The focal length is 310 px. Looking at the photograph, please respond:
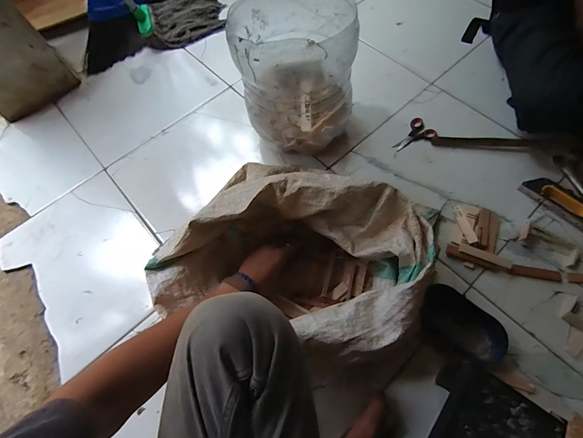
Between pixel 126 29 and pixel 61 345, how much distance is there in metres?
0.893

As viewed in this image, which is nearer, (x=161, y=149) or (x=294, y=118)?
(x=294, y=118)

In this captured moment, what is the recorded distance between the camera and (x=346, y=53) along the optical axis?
538 millimetres

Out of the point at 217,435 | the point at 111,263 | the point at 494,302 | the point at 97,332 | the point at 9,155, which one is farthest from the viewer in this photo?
the point at 9,155

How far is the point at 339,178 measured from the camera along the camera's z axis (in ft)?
1.750

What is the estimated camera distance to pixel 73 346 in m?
0.623

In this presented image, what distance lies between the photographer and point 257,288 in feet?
1.737

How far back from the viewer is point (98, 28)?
982 mm

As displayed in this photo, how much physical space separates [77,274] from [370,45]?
94.4 centimetres

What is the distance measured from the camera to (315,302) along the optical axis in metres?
0.589

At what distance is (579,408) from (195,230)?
2.232 feet

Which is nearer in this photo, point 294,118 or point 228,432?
point 228,432

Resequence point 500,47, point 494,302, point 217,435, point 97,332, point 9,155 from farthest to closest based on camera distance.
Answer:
point 9,155
point 500,47
point 97,332
point 494,302
point 217,435

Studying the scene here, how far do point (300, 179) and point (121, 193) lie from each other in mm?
497

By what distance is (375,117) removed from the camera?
79.5cm

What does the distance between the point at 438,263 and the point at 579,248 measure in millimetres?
275

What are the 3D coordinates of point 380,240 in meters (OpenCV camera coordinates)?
(0.156, 0.037, 0.534)

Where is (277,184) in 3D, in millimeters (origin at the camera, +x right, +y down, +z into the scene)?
(-22, -57, 516)

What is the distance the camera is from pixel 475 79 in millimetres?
804

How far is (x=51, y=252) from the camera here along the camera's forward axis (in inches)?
28.85

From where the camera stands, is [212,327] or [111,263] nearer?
[212,327]

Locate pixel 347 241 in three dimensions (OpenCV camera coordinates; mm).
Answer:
(102, 40, 552)

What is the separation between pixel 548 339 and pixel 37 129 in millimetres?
1325
